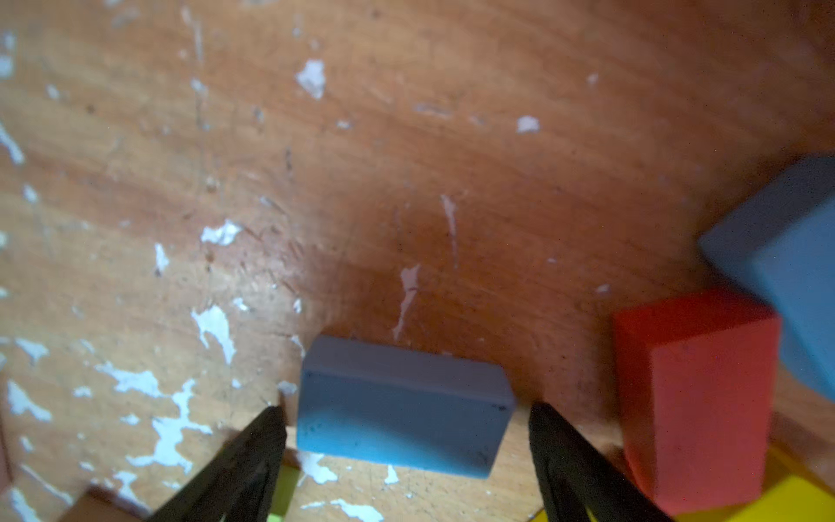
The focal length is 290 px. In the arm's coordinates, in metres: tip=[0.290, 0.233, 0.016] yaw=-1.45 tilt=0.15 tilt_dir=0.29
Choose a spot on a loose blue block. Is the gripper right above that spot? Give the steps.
Loose blue block: pixel (402, 407)
Where the gripper would land: (410, 421)
Offset right in the picture ≈ -0.002 m
Offset up in the picture ≈ 0.016 m
Picture right, in the arm's axes = (cos(yaw), sin(yaw)) = (cos(-1.45), sin(-1.45)) = (0.121, -0.993)
Picture up, in the arm's axes = (-sin(yaw), cos(yaw)) = (0.993, 0.121)
Move = offset right · picture right + offset up · picture up = -0.002 · (0.121, -0.993) + 0.016 · (0.993, 0.121) = (0.016, 0.004) m
Target = tip + move = (0.290, 0.233) + (0.016, 0.004) = (0.306, 0.237) m
Length of the move = √(0.016² + 0.004²) = 0.016 m
Lined up (within 0.02 m)? 0.016 < 0.02, so yes
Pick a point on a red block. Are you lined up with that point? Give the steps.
Red block: pixel (692, 398)
Where the gripper would land: (410, 421)
Offset right in the picture ≈ 0.072 m
Offset up in the picture ≈ 0.022 m
Picture right, in the arm's axes = (cos(yaw), sin(yaw)) = (cos(-1.45), sin(-1.45)) = (0.121, -0.993)
Picture up, in the arm's axes = (-sin(yaw), cos(yaw)) = (0.993, 0.121)
Move = offset right · picture right + offset up · picture up = 0.072 · (0.121, -0.993) + 0.022 · (0.993, 0.121) = (0.031, -0.069) m
Target = tip + move = (0.290, 0.233) + (0.031, -0.069) = (0.321, 0.164) m
Length of the move = √(0.031² + (-0.069)²) = 0.076 m
Lined up (within 0.02 m)? 0.076 ≥ 0.02, so no
